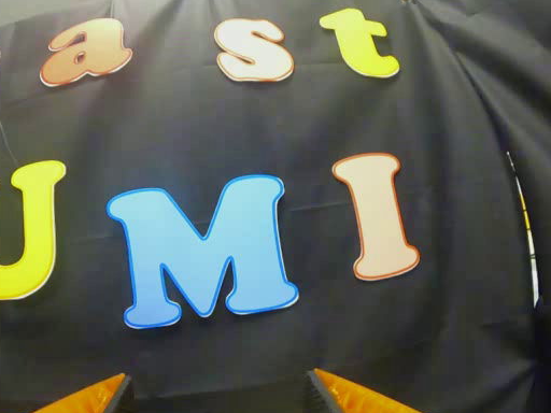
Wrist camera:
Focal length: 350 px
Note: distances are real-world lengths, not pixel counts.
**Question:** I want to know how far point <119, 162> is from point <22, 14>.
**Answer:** Roughly 159.8 cm

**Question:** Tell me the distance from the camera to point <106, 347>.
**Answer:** Roughly 53.9 cm

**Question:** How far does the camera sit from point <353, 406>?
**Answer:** Roughly 10.8 cm

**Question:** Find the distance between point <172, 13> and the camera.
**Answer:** Roughly 73.0 cm

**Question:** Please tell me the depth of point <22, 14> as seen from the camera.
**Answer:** Roughly 118.0 cm

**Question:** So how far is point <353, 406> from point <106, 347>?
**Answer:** Roughly 59.6 cm

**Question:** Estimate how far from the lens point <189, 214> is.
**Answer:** Roughly 61.9 cm

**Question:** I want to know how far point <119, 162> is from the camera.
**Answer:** Roughly 61.1 cm

